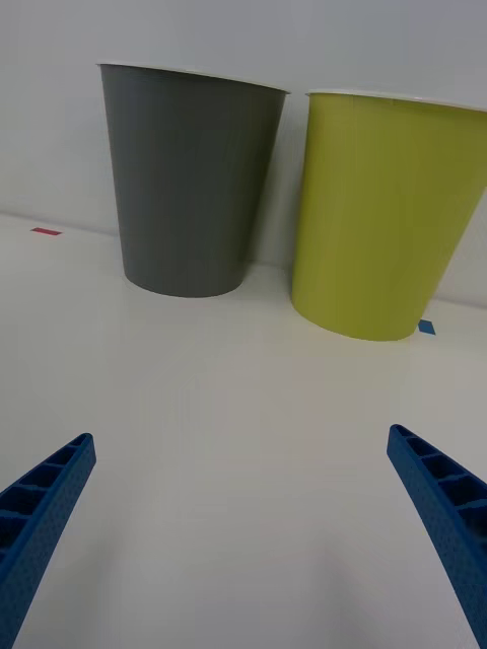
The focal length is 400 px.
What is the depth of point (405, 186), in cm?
34.5
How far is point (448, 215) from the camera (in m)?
0.362
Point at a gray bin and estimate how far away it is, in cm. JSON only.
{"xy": [192, 184], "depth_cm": 40.2}
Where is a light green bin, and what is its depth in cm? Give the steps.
Pixel: (386, 218)
Edge pixels: (378, 340), (402, 99)
Size in the image = √((402 − 378)² + (340 − 99)²) = 242 px
Actual size ≈ 23.2 cm
Distance = focal length × actual size / size in the image = 400 × 23.2 / 242 = 38.3 cm
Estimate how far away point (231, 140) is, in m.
0.386
